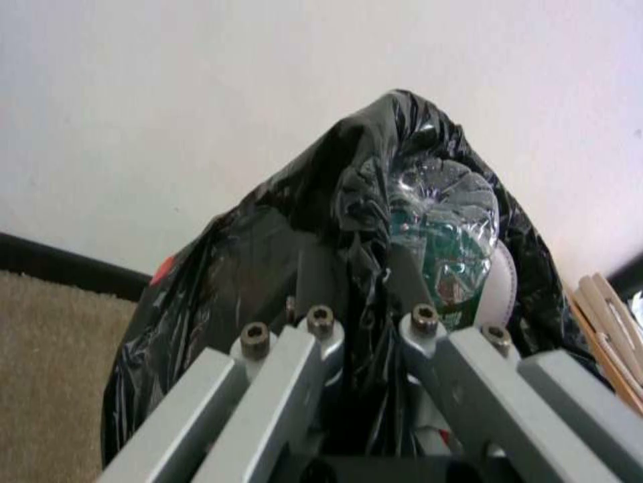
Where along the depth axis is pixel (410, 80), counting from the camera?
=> approx. 42.4 centimetres
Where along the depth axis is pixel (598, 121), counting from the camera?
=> approx. 54.5 centimetres
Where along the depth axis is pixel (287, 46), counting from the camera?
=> approx. 36.5 centimetres
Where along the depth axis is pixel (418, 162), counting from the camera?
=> approx. 14.6 centimetres
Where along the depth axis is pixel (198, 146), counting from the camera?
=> approx. 41.3 centimetres
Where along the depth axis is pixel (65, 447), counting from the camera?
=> approx. 40.9 centimetres
